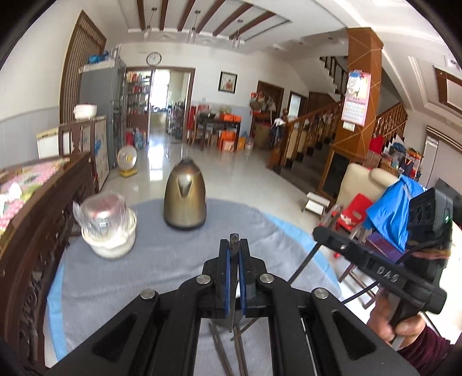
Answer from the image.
- In a re-render with exponential distance fog, which would show weaker contrast, the bronze electric kettle or the plastic-wrapped cup?
- the bronze electric kettle
- If someone denied that the bronze electric kettle is farther from the camera than the plastic-wrapped cup, would they be wrong or right?
- wrong
- If you widened the canvas to add room next to the plastic-wrapped cup on the side away from the bronze electric kettle, which edge would you extend, left or right?
- left
- If the plastic-wrapped cup were knocked straight sideways toward the farther of the photo's left and right edges, which edge would it head for, right or left?
- right
